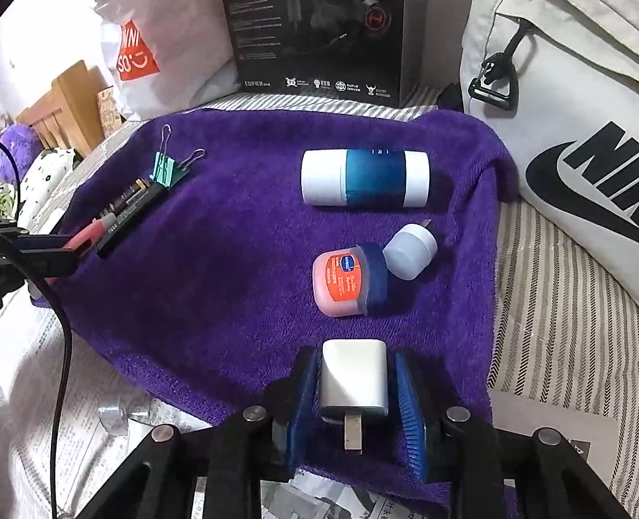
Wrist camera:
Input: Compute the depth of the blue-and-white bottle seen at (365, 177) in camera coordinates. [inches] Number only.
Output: 6.7
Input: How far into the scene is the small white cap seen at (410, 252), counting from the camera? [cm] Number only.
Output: 14.6
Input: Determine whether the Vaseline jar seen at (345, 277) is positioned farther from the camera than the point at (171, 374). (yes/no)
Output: yes
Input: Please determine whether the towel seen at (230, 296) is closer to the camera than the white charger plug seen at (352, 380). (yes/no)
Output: no
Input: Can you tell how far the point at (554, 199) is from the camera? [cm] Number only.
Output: 15.3
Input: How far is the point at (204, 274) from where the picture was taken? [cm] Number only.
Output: 18.1
